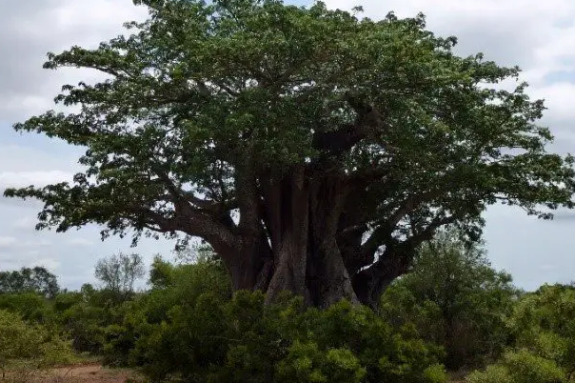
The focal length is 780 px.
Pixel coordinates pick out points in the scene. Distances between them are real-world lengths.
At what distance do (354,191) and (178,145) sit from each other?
5.39m

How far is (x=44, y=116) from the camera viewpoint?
19451 millimetres

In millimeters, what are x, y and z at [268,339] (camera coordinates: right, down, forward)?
(-350, 2800, 14864)

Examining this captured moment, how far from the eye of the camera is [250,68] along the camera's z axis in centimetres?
1692

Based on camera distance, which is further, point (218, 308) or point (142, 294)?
point (142, 294)

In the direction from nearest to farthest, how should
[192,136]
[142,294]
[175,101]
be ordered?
[192,136] → [175,101] → [142,294]

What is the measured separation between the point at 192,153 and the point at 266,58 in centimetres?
261

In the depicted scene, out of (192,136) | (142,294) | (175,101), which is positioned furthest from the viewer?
(142,294)

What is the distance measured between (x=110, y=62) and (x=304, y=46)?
5.01 meters

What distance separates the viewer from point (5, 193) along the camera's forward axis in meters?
19.3

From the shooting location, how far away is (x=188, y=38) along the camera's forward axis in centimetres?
1728

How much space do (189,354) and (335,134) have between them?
6.67 m

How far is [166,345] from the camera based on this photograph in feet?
53.0

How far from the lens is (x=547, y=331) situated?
42.6ft

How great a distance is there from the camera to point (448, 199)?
2084 cm

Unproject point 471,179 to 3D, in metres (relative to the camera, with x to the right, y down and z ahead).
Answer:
(4.27, -0.28, 18.09)

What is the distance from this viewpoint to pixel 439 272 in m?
21.3

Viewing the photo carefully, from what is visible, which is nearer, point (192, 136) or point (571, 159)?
point (192, 136)

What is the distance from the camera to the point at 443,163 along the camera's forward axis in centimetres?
1809

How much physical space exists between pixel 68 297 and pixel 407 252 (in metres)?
18.2

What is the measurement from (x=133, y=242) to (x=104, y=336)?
6.08 metres

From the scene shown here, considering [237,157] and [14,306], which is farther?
[14,306]

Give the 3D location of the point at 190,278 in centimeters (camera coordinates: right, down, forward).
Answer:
(-324, 292, 2641)
